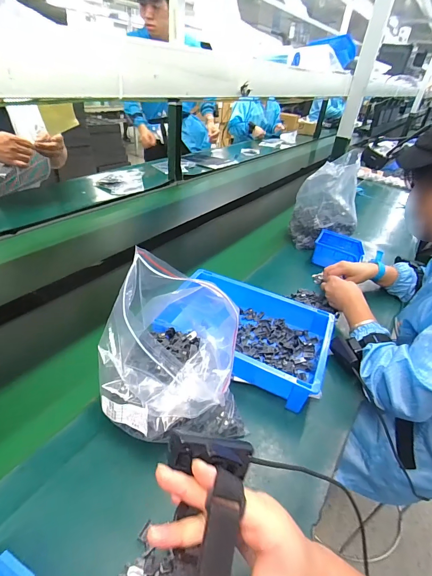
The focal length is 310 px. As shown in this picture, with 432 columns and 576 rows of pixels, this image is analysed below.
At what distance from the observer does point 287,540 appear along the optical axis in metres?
0.218

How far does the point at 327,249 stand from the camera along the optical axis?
2.932ft

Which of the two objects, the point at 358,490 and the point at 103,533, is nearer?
the point at 103,533

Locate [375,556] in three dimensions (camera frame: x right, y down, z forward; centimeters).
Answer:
(52.7, 88.3, 103.2)

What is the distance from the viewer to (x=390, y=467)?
0.645m

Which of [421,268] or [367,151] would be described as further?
[421,268]

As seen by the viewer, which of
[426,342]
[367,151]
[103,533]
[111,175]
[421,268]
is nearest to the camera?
[103,533]

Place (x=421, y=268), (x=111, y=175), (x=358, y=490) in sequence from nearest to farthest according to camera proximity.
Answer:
1. (x=358, y=490)
2. (x=421, y=268)
3. (x=111, y=175)

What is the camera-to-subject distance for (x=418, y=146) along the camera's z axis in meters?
0.529

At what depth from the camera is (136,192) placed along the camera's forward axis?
132.8 centimetres

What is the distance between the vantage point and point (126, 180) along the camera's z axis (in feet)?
4.475

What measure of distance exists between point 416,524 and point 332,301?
0.956 m

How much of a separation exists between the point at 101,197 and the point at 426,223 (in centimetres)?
114.6

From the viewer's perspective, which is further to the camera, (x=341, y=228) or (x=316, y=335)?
(x=341, y=228)

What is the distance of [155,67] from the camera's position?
0.337m

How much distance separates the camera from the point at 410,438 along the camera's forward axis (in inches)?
25.03

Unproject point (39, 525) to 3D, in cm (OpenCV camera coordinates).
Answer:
(-20.0, 26.8, 35.4)

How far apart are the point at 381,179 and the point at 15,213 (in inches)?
76.55

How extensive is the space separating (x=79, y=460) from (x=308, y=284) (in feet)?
2.137

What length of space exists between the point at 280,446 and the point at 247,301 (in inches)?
12.48

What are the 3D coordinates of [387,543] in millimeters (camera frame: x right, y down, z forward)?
(563, 842, 1031)

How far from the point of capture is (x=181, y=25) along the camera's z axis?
1143mm

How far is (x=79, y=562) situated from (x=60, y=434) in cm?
16.2
